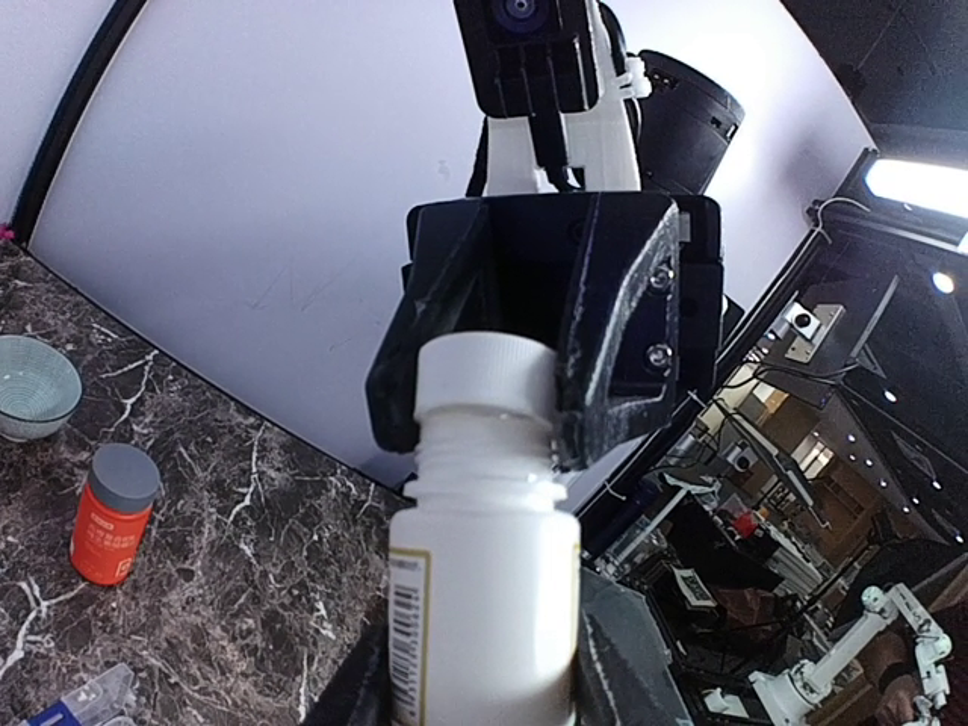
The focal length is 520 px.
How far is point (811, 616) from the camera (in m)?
2.728
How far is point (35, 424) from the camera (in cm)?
30.5
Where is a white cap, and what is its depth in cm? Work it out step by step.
Position in the image: (502, 371)
Endpoints: (418, 375), (555, 379)
Apparent size = √((555 − 418)² + (379 − 375)²) = 137 px
True size ≈ 2.3 cm
Distance from the camera = focal length × true size / apparent size = 520 × 2.3 / 137 = 8.7 cm
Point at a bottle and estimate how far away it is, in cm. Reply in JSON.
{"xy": [486, 552], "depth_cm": 7.6}
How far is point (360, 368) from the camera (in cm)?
71.4
